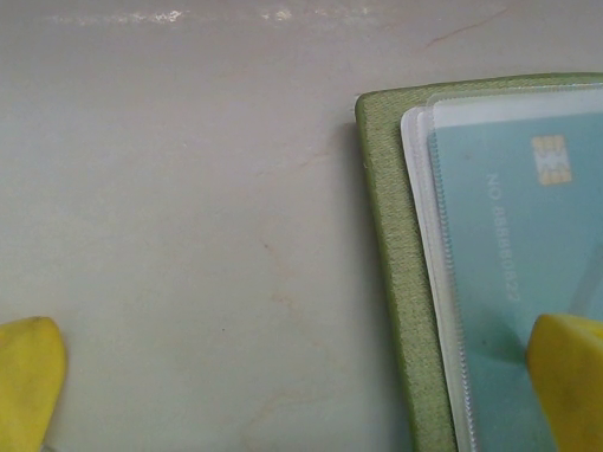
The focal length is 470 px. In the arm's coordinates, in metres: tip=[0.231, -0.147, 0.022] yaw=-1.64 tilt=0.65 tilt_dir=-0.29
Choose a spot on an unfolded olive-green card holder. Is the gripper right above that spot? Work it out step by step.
Unfolded olive-green card holder: pixel (388, 275)
Going straight down, the gripper lands at: (288, 334)
Gap right in the image ≈ 0.021 m
Gap up in the image ≈ 0.012 m
Image right, in the arm's axes = (cos(yaw), sin(yaw)) = (cos(-1.64), sin(-1.64)) = (-0.069, -0.998)
Image up, in the arm's axes = (-sin(yaw), cos(yaw)) = (0.998, -0.069)
Move = gap right × image right + gap up × image up = 0.021 × (-0.069, -0.998) + 0.012 × (0.998, -0.069) = (0.011, -0.022) m
New position = tip + move = (0.231, -0.147) + (0.011, -0.022) = (0.242, -0.169) m
Distance to move = √(0.011² + (-0.022)²) = 0.025 m
Lined up (within 0.02 m)? 0.025 ≥ 0.02, so no
